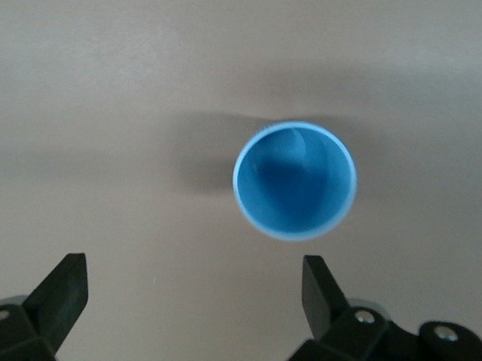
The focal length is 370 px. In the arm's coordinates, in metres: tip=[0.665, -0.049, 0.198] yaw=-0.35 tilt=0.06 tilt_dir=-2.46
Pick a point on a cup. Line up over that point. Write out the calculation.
Cup: at (295, 177)
Going straight down, the gripper lands at: (213, 172)
Gap right in the image ≈ 0.079 m
Gap up in the image ≈ -0.003 m
Image right, in the arm's axes = (cos(yaw), sin(yaw)) = (cos(-0.35), sin(-0.35)) = (0.939, -0.343)
Image up, in the arm's axes = (-sin(yaw), cos(yaw)) = (0.343, 0.939)
Move = gap right × image right + gap up × image up = 0.079 × (0.939, -0.343) + (-0.003) × (0.343, 0.939) = (0.073, -0.030) m
New position = tip + move = (0.665, -0.049) + (0.073, -0.030) = (0.738, -0.079) m
Length of the move = √(0.073² + (-0.030)²) = 0.079 m
Already lined up (within 0.02 m)? 0.079 ≥ 0.02, so no
